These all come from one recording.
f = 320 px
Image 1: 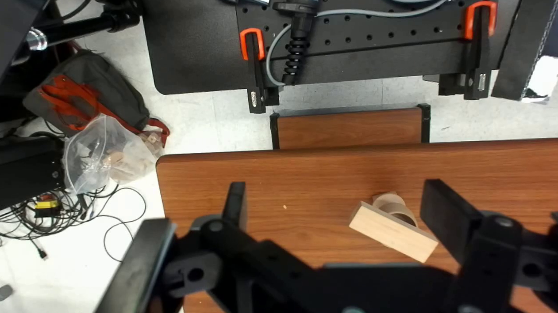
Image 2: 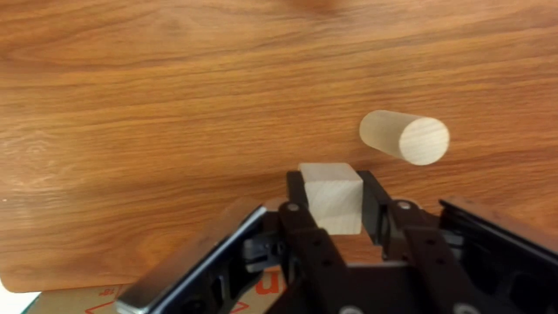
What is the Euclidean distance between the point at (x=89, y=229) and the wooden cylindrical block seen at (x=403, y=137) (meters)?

0.281

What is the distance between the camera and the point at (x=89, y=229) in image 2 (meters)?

0.295

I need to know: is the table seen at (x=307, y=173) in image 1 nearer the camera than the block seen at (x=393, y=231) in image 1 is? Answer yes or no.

No.

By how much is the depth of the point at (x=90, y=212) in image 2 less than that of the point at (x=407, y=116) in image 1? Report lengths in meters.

0.781

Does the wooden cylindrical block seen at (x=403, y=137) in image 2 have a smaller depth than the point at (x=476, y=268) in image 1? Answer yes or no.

No.

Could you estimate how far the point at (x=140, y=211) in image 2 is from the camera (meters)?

0.289

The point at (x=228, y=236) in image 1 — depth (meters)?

0.109

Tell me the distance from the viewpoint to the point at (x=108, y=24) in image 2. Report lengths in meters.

0.247

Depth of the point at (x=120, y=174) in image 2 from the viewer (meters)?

0.280

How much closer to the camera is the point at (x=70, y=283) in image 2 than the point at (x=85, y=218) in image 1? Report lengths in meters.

1.262

